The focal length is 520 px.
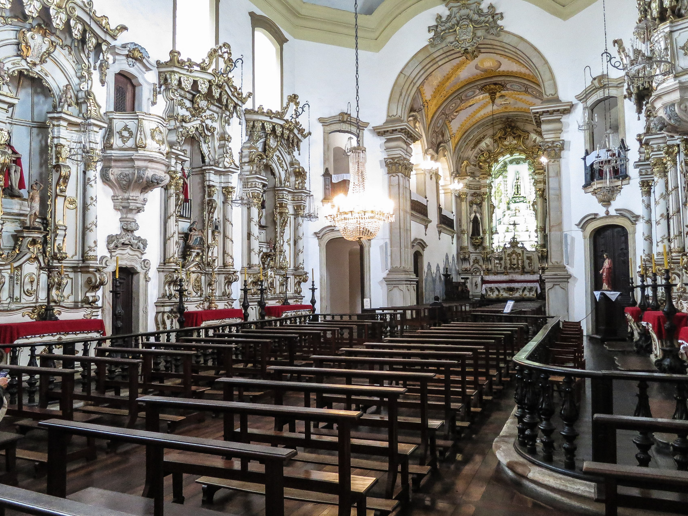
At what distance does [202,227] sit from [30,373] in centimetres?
809

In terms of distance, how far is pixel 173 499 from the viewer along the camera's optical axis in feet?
10.5

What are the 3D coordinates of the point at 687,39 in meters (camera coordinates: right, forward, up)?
(3.99, 5.99, 2.53)

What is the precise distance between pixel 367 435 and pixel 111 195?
7.58 meters

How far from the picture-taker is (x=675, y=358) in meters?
4.17

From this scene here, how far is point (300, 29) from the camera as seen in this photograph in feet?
54.3

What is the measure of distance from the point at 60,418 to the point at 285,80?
13.5 metres

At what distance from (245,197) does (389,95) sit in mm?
6469

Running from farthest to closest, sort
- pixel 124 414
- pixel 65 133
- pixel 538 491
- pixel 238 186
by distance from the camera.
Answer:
pixel 238 186
pixel 65 133
pixel 124 414
pixel 538 491

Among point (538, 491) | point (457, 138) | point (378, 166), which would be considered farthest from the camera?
point (457, 138)

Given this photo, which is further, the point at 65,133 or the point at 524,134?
the point at 524,134

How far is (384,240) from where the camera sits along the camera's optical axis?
54.6 feet

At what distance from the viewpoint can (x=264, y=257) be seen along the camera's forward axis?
47.0 ft

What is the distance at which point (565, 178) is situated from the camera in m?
14.9

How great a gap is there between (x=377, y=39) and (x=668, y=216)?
10.6 m

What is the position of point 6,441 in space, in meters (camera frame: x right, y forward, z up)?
(-2.12, 3.28, -1.15)

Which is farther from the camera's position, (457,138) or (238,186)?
(457,138)

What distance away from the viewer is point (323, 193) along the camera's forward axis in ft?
53.8

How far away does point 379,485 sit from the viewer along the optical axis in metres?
3.43

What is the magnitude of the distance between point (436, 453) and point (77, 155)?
7.65 m

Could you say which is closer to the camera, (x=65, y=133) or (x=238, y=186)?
(x=65, y=133)

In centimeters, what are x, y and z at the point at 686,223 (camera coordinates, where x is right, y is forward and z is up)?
(609, 918, 61)

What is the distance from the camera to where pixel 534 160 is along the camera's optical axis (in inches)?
1003
